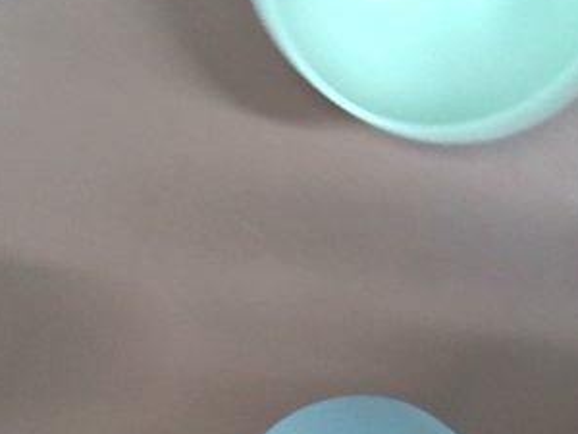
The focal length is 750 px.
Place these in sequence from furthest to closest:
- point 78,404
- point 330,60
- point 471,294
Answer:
point 471,294
point 78,404
point 330,60

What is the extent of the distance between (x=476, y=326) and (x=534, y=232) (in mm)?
48

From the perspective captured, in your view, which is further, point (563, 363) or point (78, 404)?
point (563, 363)

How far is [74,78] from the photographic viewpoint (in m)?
0.282

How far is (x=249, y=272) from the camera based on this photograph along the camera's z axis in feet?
1.002

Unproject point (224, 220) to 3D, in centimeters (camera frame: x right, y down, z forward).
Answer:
(-2.6, 0.2, 30.0)

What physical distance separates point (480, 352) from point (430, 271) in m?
0.046

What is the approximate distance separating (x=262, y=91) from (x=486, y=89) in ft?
0.275

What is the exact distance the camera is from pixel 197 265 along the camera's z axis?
30.1cm

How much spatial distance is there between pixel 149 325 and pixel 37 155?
0.260 feet

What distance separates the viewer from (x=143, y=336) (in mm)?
301

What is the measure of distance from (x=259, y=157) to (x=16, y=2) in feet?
0.344

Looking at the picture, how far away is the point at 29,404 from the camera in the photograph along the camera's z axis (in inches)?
11.64

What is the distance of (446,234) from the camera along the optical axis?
1.047 ft

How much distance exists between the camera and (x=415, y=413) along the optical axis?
175 millimetres

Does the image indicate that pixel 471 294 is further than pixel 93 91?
Yes

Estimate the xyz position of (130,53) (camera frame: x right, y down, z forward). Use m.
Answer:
(-0.060, -0.061, 0.284)

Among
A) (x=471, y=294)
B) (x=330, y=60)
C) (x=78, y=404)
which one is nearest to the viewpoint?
(x=330, y=60)

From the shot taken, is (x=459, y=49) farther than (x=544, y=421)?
No

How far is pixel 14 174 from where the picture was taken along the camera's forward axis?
282 millimetres

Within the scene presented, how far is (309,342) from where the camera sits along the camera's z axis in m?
0.315

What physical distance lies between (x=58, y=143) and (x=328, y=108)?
0.345ft

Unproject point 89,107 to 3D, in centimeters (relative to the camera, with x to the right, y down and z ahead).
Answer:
(-7.5, -4.1, 28.4)
